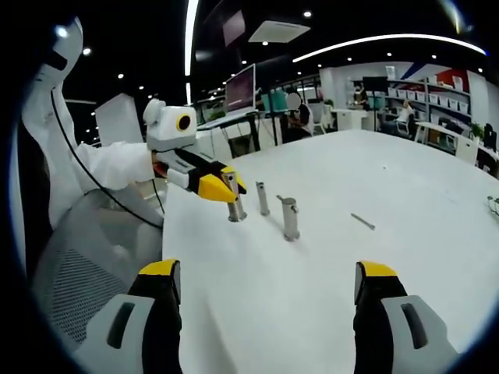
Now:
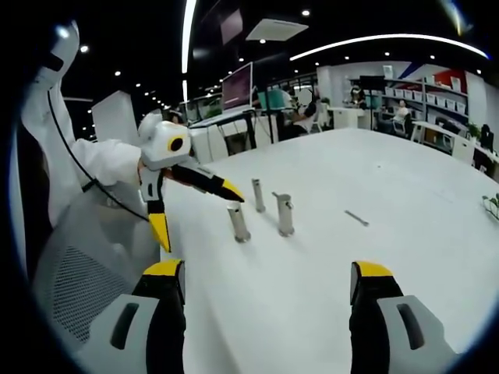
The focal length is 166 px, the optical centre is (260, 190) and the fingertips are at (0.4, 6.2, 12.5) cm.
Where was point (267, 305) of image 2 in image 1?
[270, 309]
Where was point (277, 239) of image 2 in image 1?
[282, 243]
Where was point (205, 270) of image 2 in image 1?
[207, 273]
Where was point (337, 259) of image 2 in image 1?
[342, 262]
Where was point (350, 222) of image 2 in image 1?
[356, 225]
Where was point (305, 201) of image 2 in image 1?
[309, 204]
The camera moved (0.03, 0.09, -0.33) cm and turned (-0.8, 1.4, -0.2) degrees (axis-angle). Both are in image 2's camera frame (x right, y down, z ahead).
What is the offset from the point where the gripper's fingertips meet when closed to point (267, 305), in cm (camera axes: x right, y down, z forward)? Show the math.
In image 1: (270, 309)
Lens distortion: too large to triangulate
Depth by eye: about 15.5 cm
Right of the camera: about 0.8 cm
Down from the camera: about 13.0 cm
Offset = (right, down, depth) - fingertips = (0.8, 13.0, 15.5) - (0.4, 6.2, 12.5) = (0.4, 6.8, 3.0) cm
Between the fingers? no
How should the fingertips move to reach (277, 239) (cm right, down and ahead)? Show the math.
In image 1: (282, 243)
Lens distortion: small
Corrected for the turn = (282, 243) rotated by (0.8, -1.4, 0.2) degrees = (278, 240)
Parallax in x = 278 - 277 = 1 px, too small to triangulate
Depth by eye: about 24.6 cm
Right of the camera: about 2.6 cm
Down from the camera: about 7.5 cm
Offset = (right, down, depth) - fingertips = (2.6, 7.5, 24.6) - (0.4, 6.2, 12.5) = (2.2, 1.3, 12.1) cm
Between the fingers? no
